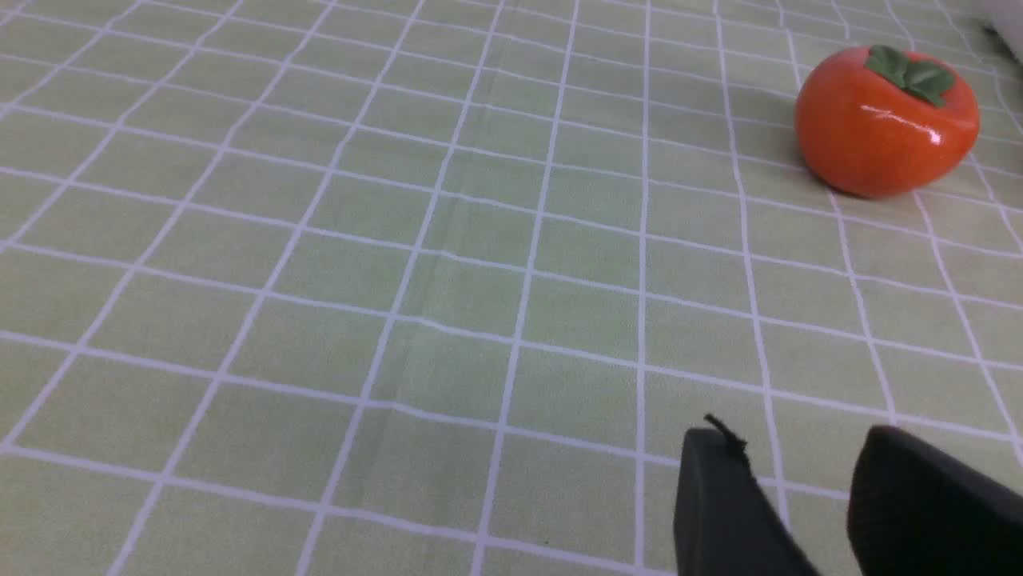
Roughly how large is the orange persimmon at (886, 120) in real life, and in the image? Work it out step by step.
Actual size ≈ 7.4 cm
Edge pixels: (868, 199), (903, 51)
Apparent size = √((903 − 868)² + (199 − 51)²) = 152 px
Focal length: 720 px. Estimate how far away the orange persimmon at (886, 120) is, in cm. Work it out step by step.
Distance = focal length × actual size ÷ apparent size = 720 × 7.4 ÷ 152 = 35.1 cm
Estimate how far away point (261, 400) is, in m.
0.223
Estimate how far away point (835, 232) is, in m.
0.338
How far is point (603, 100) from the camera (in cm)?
39.1
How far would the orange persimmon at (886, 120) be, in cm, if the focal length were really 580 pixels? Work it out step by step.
Distance = focal length × actual size ÷ apparent size = 580 × 7.4 ÷ 152 = 28.2 cm
